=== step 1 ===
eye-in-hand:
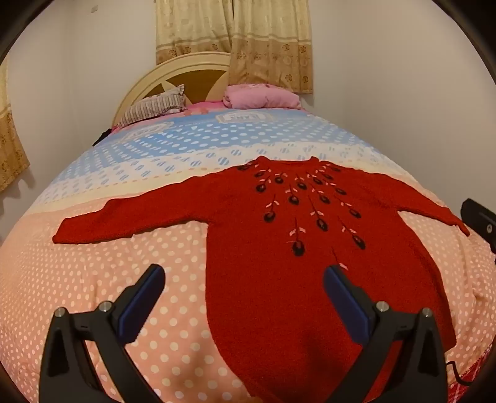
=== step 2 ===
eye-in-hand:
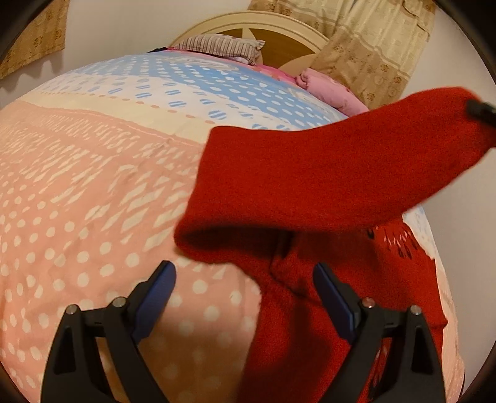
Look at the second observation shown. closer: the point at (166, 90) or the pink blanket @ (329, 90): The point at (166, 90)
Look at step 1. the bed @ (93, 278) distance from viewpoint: 7.9 inches
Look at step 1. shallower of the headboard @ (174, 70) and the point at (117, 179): The point at (117, 179)
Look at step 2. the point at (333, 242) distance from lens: 6.1 inches
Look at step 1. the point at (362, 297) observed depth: 2.7 inches
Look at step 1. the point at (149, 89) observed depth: 49.8 inches
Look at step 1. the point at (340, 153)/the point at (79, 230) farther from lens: The point at (340, 153)
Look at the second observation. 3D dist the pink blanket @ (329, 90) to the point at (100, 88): 42.2 inches
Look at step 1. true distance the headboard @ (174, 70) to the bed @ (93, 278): 66.3 inches
